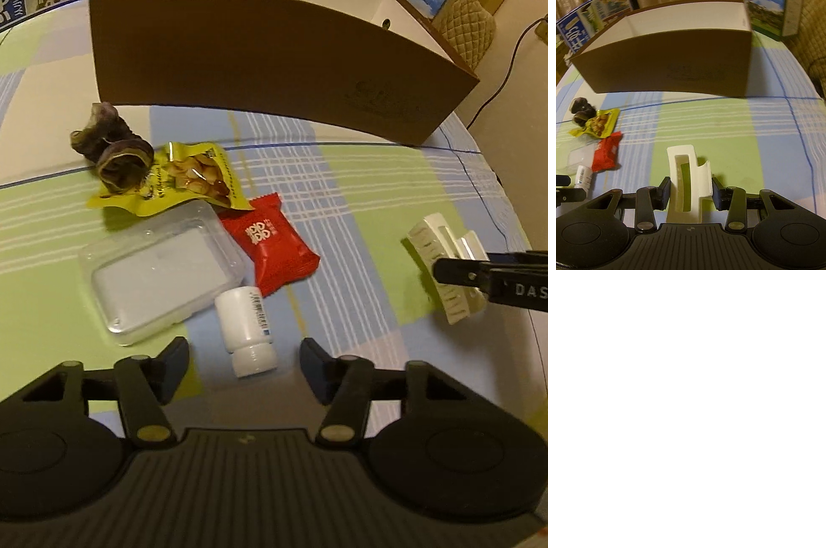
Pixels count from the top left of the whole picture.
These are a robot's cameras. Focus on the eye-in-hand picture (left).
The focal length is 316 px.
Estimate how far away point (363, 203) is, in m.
0.252
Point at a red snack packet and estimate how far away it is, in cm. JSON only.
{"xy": [269, 245], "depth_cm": 19.1}
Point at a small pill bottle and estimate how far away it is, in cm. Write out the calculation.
Pixel: (248, 333)
Endpoints: (235, 288), (256, 374)
Size in the image = √((256 - 235)² + (374 - 288)²) = 89 px
Actual size ≈ 4.8 cm
Depth = focal length × actual size / size in the image = 316 × 4.8 / 89 = 17.0 cm
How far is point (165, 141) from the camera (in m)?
0.230
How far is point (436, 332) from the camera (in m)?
0.220
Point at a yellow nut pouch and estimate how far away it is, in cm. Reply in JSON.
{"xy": [179, 181], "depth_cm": 20.3}
